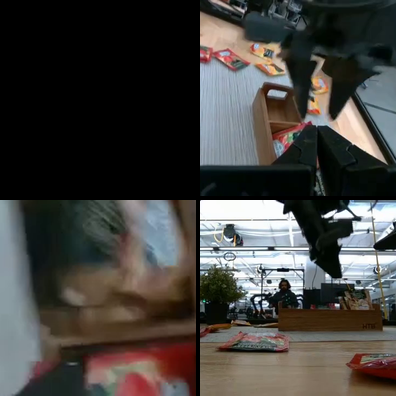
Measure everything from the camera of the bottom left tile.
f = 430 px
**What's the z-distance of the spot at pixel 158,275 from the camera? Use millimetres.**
roughly 166 mm

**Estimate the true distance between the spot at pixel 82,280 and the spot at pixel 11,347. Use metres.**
roughly 0.104 m

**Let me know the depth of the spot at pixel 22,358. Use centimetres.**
roughly 24.6 cm

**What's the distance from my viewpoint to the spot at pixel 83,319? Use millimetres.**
roughly 164 mm

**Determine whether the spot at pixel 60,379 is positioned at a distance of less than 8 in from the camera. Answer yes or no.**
yes

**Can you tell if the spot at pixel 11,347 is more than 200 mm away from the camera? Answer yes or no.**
yes

